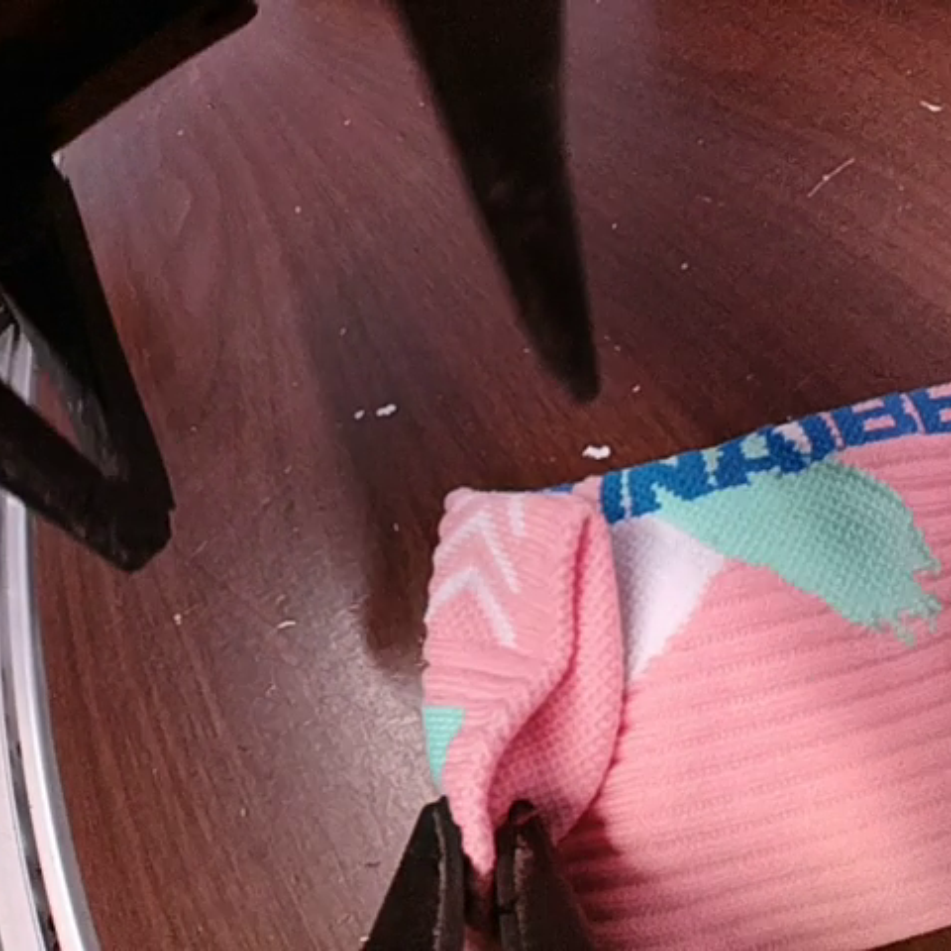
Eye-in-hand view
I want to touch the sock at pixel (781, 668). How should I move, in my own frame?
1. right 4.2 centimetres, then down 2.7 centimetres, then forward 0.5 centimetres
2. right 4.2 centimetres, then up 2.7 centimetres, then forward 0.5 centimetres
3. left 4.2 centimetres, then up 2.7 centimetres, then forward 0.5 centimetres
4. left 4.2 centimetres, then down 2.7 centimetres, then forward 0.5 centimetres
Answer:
2
